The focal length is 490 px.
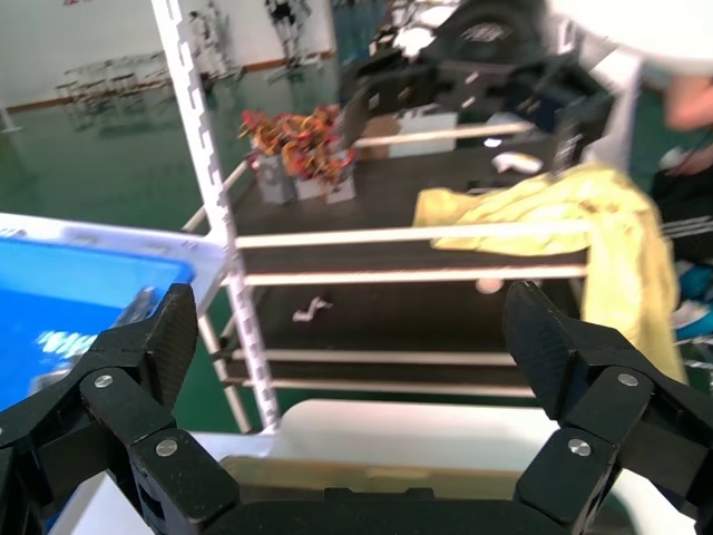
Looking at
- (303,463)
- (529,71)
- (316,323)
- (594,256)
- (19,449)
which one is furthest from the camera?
(316,323)

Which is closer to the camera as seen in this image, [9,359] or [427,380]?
[9,359]

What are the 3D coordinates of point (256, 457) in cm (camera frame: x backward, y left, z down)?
(-66.2, 14.0, 26.5)

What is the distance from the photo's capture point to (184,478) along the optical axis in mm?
76

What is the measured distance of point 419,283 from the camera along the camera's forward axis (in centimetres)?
165.6

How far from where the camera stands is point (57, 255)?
53.6cm

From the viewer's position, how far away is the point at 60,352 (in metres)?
0.476

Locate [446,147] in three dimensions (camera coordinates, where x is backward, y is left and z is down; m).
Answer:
(-1.723, -0.309, -0.417)

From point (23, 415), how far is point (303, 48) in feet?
20.223

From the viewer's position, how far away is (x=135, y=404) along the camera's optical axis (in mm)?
93

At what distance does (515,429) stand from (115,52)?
6271 mm

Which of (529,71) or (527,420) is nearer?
(529,71)

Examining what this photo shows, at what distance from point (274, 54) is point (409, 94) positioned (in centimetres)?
600.2

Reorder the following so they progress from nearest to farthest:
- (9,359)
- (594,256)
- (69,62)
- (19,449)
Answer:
(19,449), (9,359), (594,256), (69,62)

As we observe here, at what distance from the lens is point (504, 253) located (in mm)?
1120

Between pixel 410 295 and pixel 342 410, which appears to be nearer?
pixel 342 410

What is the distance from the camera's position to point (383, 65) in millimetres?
300

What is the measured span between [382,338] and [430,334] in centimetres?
14.0

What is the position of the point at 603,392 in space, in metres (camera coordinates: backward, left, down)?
(-0.104, -0.051, 0.026)

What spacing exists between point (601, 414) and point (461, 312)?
144.7cm

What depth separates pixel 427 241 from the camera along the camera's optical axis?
1.190 m

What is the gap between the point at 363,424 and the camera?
2.442 feet

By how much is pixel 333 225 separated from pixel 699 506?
1217 mm
